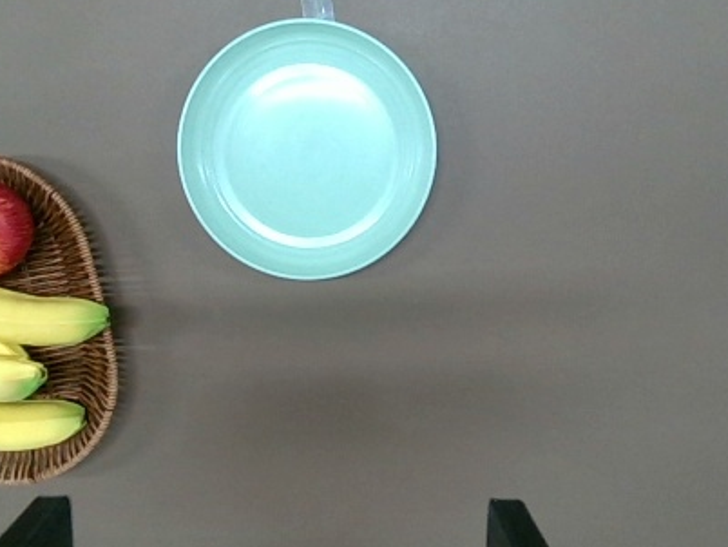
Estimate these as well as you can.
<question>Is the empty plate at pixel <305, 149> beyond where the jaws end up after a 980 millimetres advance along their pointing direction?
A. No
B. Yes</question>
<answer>A</answer>
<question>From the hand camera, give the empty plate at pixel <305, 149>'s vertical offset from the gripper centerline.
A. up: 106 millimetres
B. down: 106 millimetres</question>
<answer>A</answer>
